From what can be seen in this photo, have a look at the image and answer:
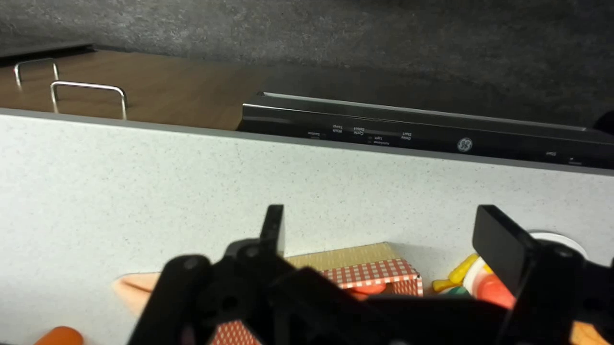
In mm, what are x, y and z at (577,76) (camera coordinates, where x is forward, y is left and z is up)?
(1319, -1008, 362)

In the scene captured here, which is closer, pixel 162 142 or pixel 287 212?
pixel 162 142

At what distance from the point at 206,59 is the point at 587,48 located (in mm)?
1396

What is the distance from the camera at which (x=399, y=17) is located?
1.252 m

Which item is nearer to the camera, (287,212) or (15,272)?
(287,212)

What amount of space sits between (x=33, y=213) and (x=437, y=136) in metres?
0.571

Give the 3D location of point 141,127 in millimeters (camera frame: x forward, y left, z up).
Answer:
(438, 208, 57)

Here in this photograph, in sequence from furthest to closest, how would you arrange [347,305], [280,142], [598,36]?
1. [598,36]
2. [280,142]
3. [347,305]

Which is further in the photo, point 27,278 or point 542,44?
point 542,44

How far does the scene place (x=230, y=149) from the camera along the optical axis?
0.444 meters

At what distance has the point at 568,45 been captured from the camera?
50.23 inches

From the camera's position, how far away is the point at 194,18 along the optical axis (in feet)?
4.190

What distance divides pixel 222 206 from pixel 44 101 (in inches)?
13.34

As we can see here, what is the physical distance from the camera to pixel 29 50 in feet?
3.003

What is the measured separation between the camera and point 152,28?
129.5 centimetres

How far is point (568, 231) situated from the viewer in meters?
0.490

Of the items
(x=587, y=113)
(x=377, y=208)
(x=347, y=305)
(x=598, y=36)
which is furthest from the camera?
(x=587, y=113)

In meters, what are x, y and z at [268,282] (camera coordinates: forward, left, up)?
(0.099, 0.011, -0.031)

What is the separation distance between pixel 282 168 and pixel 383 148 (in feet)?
0.440

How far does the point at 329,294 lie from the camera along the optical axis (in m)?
0.088

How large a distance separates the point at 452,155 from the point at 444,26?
99.2 cm

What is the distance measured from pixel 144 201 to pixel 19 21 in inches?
51.83

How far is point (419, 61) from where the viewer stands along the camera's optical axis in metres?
1.309
